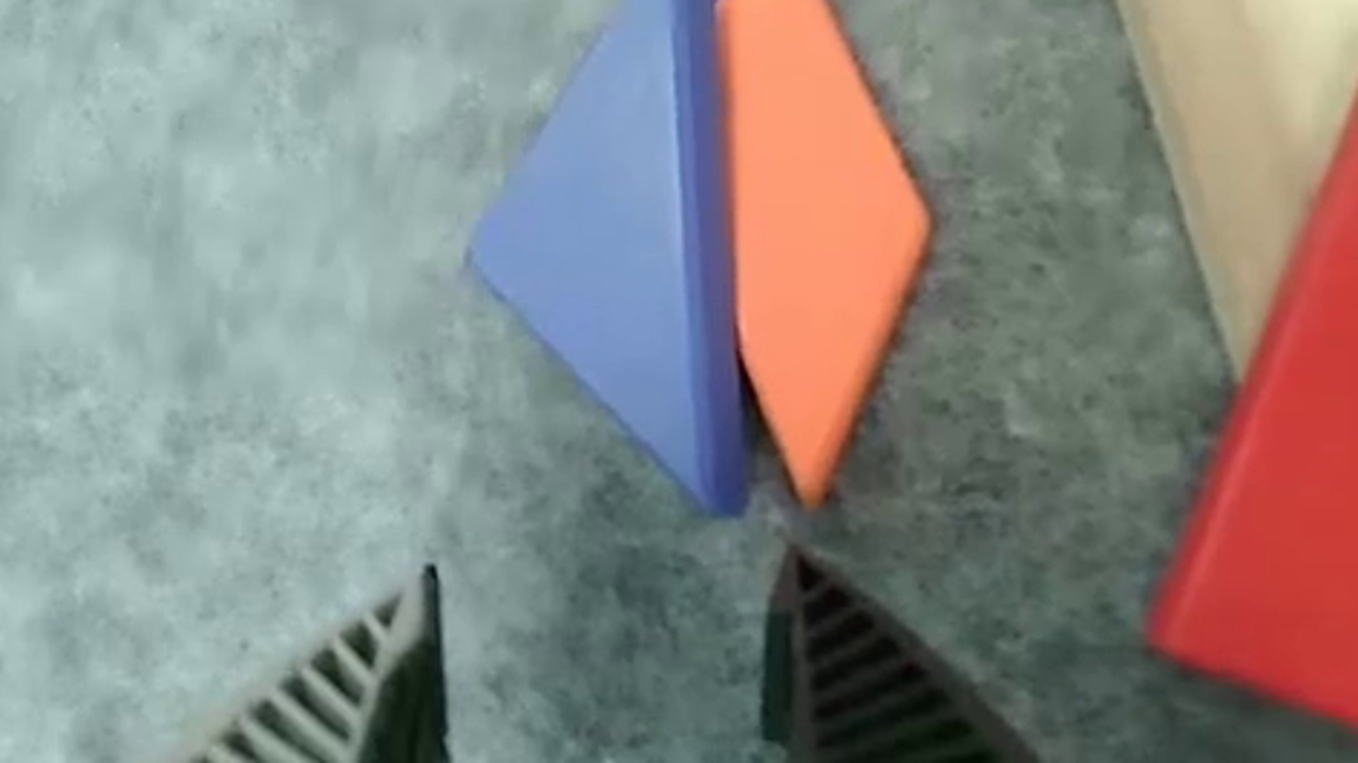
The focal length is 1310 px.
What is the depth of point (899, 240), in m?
0.133
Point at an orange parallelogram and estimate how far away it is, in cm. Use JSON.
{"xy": [818, 226], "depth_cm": 13.4}
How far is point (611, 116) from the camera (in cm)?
13.7
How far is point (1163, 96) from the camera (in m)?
0.143
